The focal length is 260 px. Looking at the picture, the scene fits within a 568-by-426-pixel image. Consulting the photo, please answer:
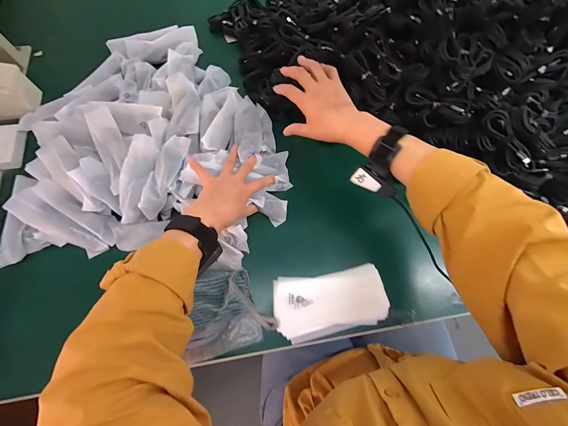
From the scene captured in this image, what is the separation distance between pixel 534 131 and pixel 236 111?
0.513m

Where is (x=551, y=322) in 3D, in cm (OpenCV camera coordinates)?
(21.6, 8.8, 20.7)

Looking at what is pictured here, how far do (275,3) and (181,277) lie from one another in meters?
0.689

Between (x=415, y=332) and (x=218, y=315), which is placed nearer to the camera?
(x=218, y=315)

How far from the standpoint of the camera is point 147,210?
0.415 meters

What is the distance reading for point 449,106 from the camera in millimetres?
447

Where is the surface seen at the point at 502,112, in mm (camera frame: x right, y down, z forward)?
(356, -164, 416)

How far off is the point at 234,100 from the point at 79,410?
471 mm

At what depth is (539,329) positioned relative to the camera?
0.214m

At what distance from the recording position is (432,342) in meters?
0.494

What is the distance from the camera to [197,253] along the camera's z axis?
31.2 centimetres

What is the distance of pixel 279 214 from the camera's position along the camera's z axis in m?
0.456

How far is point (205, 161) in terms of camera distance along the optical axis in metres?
0.446

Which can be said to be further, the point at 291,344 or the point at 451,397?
the point at 291,344

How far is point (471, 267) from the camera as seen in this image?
0.279 meters

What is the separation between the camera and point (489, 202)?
0.890 ft

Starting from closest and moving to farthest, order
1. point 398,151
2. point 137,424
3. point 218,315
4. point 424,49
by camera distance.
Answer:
point 137,424 → point 398,151 → point 218,315 → point 424,49

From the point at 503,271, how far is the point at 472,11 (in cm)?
52.7

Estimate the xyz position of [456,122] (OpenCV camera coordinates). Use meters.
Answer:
(0.307, -0.161, 0.453)

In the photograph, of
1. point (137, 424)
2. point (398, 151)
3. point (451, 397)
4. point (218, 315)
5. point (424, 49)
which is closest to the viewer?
point (137, 424)

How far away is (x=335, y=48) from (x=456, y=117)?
26.2cm

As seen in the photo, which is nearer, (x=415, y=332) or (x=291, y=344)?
(x=291, y=344)

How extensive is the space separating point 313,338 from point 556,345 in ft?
0.925
